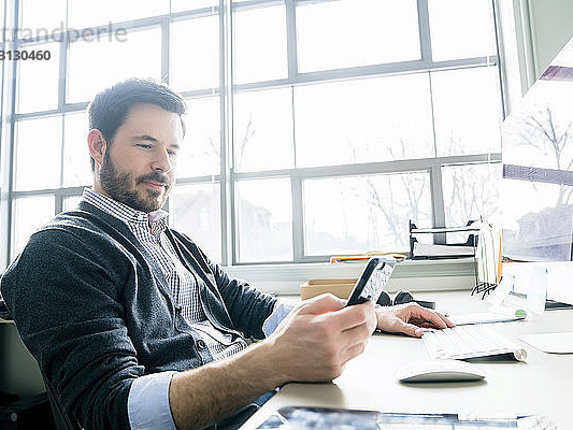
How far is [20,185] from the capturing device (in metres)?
3.28

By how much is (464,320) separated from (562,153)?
465 millimetres

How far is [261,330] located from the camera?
134cm

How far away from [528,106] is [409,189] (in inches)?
56.7

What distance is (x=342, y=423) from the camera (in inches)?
18.2

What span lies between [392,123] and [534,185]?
164 centimetres

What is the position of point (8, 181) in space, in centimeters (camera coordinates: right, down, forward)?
(-201, -24, 328)

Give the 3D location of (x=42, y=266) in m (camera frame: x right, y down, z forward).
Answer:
(-0.45, 0.09, 0.83)

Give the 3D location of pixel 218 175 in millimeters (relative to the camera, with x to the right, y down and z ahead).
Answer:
(-427, -248, 2849)

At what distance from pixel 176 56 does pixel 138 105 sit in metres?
2.09

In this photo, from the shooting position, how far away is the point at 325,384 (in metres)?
0.64

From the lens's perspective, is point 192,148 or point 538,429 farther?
point 192,148

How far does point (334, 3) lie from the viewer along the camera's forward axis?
288 centimetres

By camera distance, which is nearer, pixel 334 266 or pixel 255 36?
pixel 334 266

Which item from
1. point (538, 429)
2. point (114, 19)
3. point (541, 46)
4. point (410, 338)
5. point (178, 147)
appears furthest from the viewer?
point (114, 19)

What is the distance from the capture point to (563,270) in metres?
0.91

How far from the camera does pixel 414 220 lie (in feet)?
8.49

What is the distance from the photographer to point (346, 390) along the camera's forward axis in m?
0.60

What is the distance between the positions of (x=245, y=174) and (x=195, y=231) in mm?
490

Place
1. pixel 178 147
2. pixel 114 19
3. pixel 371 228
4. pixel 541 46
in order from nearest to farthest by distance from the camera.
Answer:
pixel 178 147
pixel 541 46
pixel 371 228
pixel 114 19

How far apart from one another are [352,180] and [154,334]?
1.94m

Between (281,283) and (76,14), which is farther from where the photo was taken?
(76,14)

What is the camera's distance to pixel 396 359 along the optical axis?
79cm
